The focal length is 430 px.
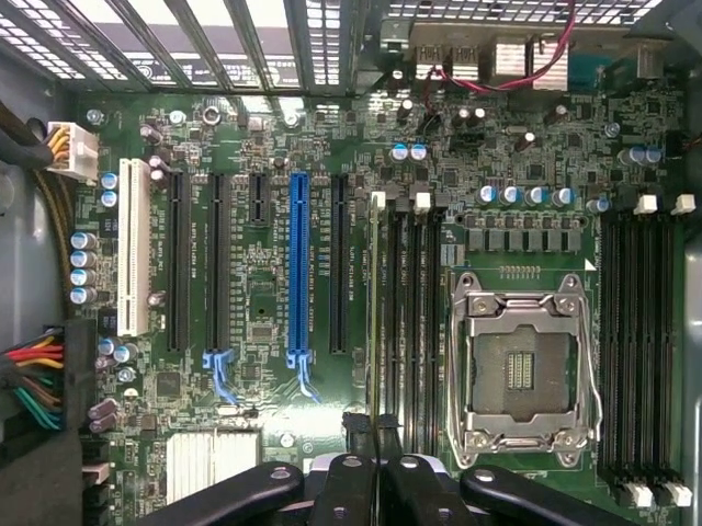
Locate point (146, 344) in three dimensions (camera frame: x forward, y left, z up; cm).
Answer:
(22.5, 10.7, -4.0)

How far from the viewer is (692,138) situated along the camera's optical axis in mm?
231

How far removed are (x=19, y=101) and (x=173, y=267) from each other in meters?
0.100

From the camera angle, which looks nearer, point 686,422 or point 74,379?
point 74,379

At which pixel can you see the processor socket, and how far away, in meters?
(524, 374), 0.229 meters

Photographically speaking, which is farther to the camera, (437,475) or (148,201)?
(148,201)

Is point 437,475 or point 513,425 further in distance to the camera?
point 513,425

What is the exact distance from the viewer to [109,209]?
22.2cm

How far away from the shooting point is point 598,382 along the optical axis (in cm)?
23.3

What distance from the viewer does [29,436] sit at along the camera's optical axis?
0.612 feet

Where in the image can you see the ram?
(376, 307)

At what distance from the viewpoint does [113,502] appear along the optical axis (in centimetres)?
22.3

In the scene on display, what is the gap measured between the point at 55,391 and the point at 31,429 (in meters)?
0.018

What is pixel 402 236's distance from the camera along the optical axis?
0.227 meters

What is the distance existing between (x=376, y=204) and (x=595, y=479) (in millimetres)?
191

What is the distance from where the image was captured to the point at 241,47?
0.592 feet

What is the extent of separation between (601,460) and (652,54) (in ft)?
0.693

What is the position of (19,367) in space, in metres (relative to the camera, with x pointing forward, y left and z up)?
(0.178, 0.138, -0.042)

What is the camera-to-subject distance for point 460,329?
0.228 m
